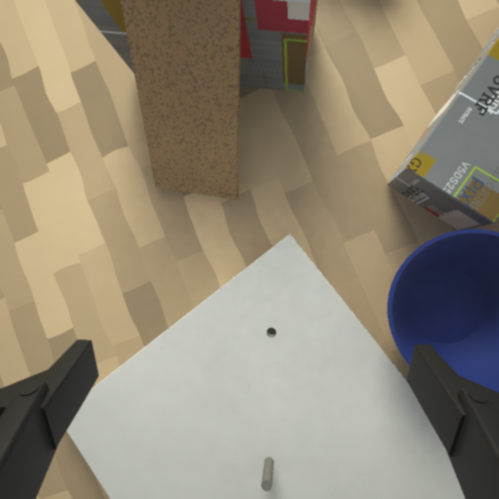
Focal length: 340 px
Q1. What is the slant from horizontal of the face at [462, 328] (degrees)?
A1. 0

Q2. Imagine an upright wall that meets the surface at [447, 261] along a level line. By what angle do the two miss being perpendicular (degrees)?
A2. 57

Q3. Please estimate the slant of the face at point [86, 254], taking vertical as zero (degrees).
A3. 90

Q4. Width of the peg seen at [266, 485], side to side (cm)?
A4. 0.6

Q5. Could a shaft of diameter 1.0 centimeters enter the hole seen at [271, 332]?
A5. no

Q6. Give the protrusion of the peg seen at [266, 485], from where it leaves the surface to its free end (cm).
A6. 2.4

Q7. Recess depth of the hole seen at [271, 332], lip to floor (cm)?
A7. 1.0

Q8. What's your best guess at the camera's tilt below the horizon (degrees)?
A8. 82

